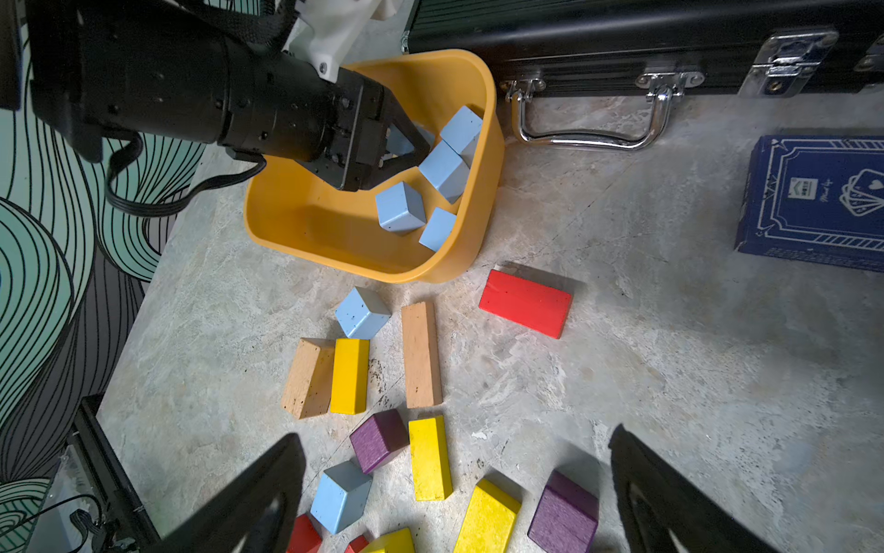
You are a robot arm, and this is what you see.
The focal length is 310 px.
Would telling the robot to swing its gripper leftward in the camera frame send it away from it or toward it, with respect to the blue cube at [362, 313]? Return JSON. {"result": "toward it"}
With the camera turning leftward, would whatever is at the centre of the current view leave the shot earlier or later than the black ribbed case at [622, 28]? Return JSON. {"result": "later"}
Were this image turned on its side counterclockwise, would the flat red wooden block at [524, 303] be shown below or above the blue cube at [362, 313]? Return JSON. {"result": "above"}
